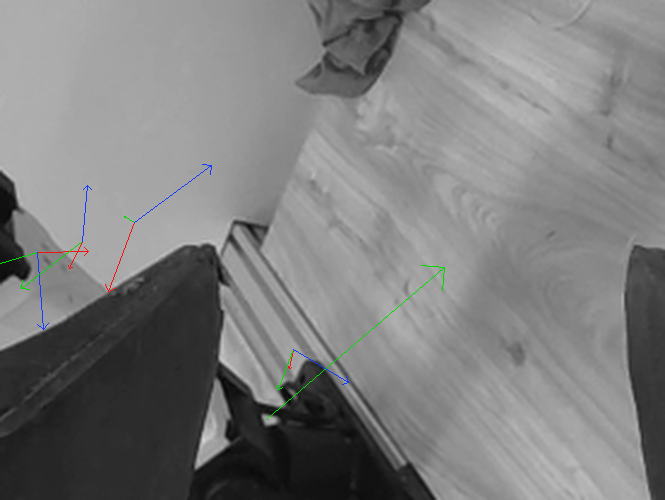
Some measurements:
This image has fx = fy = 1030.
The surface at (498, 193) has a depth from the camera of 670 millimetres.
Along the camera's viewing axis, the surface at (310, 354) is 838 millimetres out.
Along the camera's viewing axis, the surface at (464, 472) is 659 millimetres out.
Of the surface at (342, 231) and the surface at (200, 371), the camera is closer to the surface at (200, 371).
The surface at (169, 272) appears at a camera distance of 132 millimetres.
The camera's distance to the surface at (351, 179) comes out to 831 millimetres.
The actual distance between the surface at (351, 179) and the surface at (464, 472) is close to 268 millimetres.
